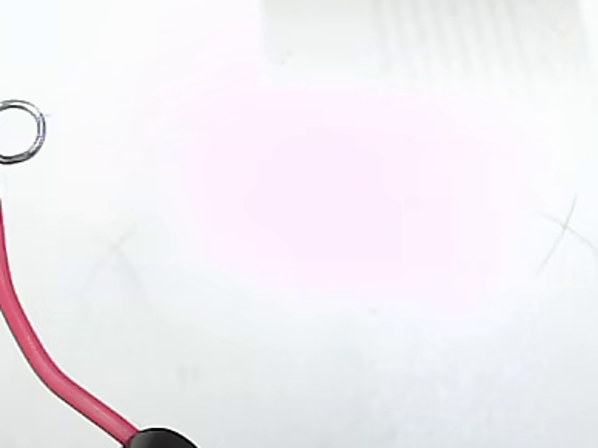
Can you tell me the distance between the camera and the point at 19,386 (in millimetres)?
160

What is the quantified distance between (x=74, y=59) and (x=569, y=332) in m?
0.097

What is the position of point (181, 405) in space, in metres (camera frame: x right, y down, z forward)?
(-0.018, 0.028, 0.160)

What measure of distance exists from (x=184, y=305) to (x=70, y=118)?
0.040 m

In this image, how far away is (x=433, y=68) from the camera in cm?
18.7

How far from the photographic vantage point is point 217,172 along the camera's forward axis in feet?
0.579

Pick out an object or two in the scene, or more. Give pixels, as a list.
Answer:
- curved red wire [17, 312]
- ring terminal [11, 130]

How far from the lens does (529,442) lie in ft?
0.524

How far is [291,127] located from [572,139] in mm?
50

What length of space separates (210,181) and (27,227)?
0.103ft

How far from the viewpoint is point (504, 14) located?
0.193 m

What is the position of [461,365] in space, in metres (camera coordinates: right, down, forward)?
(0.025, 0.022, 0.165)

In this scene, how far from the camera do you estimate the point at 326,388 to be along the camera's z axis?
0.162 meters

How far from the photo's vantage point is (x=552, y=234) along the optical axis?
0.573ft

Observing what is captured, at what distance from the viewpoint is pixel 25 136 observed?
178 millimetres
